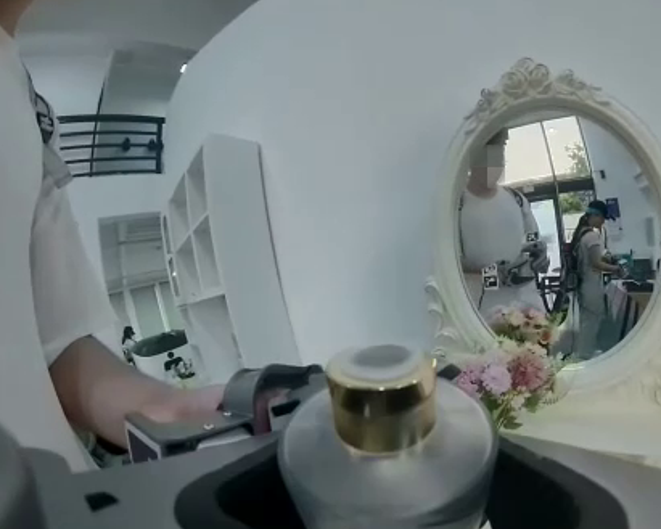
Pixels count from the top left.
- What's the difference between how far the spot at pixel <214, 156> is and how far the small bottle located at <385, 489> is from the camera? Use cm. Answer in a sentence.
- Depth difference is 92.9 cm.
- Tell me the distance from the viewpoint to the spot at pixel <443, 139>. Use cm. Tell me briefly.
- Looks like 50.1 cm.
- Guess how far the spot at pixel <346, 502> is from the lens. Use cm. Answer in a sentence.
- That's 4.5 cm.
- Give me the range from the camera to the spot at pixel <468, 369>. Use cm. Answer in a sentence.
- I'd say 30.8 cm.
